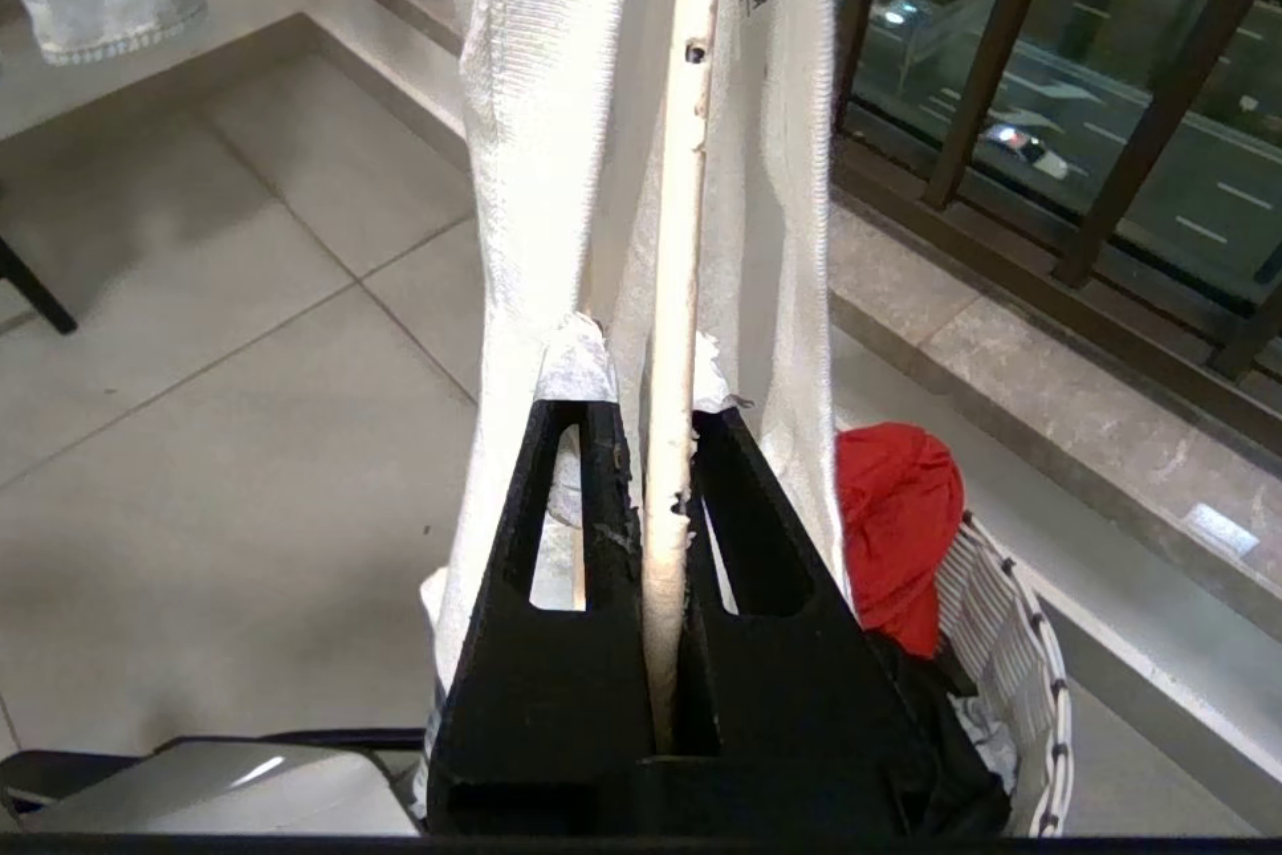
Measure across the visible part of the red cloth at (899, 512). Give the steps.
Physical span ≈ 14.8 cm
Endpoints: (899, 423), (899, 643)
Span in pixels = 643 − 423 = 220 px
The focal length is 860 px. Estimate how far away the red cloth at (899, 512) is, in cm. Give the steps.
Depth = focal length × physical span ÷ span in pixels = 860 × 14.8 ÷ 220 = 57.9 cm
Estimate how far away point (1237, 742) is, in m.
0.705
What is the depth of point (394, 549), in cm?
101.4
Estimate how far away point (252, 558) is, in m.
1.039
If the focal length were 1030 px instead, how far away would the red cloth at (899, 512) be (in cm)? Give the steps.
Depth = focal length × physical span ÷ span in pixels = 1030 × 14.8 ÷ 220 = 69.3 cm
